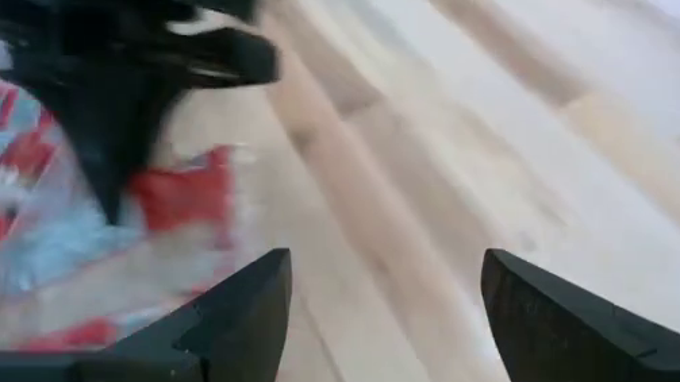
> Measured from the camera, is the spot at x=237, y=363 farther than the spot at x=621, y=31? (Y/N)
N
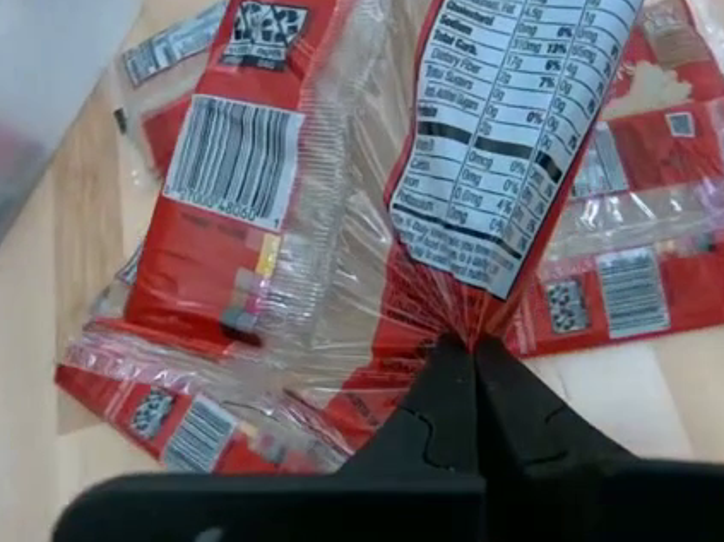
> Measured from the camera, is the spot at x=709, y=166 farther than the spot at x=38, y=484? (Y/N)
N
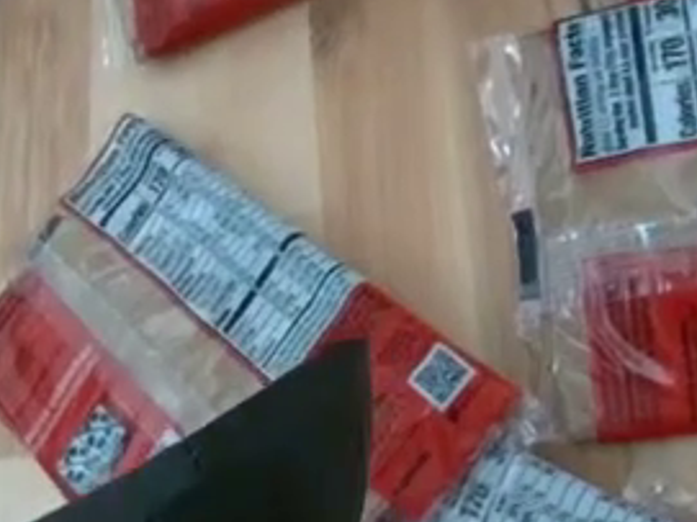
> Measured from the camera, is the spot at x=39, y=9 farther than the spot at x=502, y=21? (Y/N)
Y
